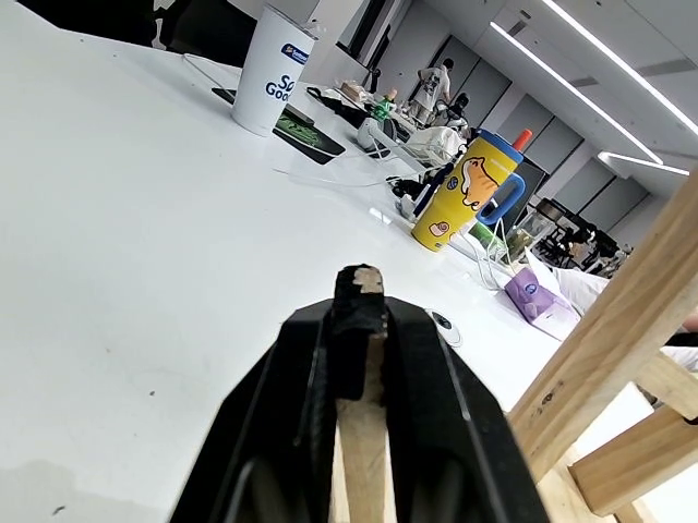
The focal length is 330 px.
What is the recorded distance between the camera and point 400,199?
80.1cm

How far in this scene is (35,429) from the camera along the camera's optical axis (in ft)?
0.406

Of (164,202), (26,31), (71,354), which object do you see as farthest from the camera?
(26,31)

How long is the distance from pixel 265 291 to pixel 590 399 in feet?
0.738

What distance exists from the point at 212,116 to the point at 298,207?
229 mm

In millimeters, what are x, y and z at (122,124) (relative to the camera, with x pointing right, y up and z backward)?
(-234, 162, -332)

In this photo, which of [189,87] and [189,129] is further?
[189,87]

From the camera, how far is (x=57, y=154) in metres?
0.246

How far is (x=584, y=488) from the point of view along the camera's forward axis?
253 millimetres

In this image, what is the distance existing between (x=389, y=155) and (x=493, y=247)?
56.5cm

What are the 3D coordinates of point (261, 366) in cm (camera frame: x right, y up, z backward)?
(-2.0, -1.7, -6.8)

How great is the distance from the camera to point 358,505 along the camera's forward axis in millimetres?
101

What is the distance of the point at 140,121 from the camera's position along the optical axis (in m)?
0.359

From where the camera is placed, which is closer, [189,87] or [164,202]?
[164,202]

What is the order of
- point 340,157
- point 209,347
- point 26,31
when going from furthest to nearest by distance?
point 340,157, point 26,31, point 209,347

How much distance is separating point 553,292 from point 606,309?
45.4 cm

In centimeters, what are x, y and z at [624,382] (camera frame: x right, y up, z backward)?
(14.8, -5.4, -18.3)

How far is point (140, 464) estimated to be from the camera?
13.4 cm

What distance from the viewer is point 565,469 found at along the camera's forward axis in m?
0.266

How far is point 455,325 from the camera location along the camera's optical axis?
418 millimetres

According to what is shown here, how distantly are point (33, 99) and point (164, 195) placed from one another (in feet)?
0.470

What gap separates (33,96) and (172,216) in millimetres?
174

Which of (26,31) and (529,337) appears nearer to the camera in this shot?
(26,31)
